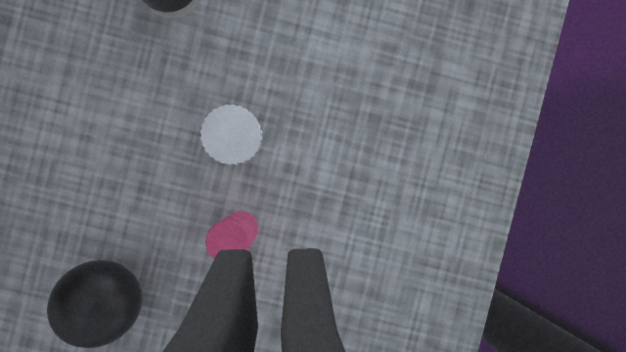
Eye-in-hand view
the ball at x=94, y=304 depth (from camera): 298 mm
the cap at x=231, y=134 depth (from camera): 350 mm
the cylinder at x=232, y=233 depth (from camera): 292 mm
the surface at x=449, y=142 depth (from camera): 372 mm
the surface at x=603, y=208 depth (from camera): 604 mm
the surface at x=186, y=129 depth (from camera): 362 mm
